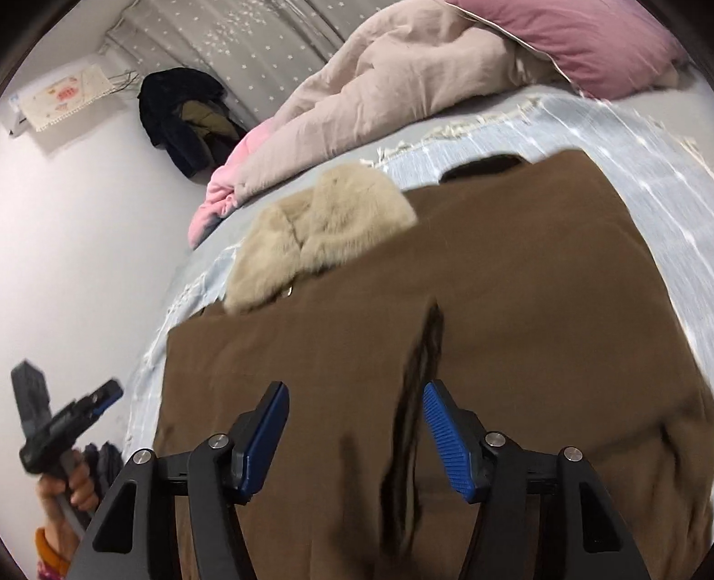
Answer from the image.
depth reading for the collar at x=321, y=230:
287 millimetres
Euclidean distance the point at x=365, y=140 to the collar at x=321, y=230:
332 millimetres
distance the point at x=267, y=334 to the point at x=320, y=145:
478 millimetres
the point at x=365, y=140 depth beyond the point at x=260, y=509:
379 millimetres
